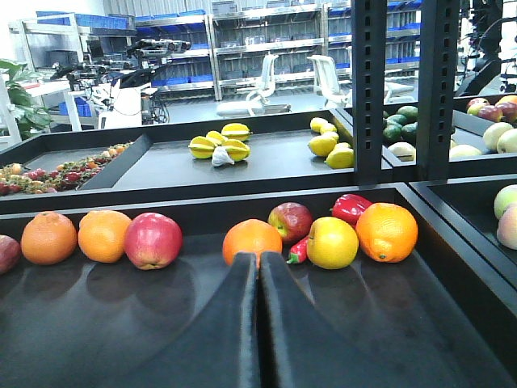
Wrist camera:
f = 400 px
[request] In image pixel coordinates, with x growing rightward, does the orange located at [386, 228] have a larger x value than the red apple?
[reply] yes
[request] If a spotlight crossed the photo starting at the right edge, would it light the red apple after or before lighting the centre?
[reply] after
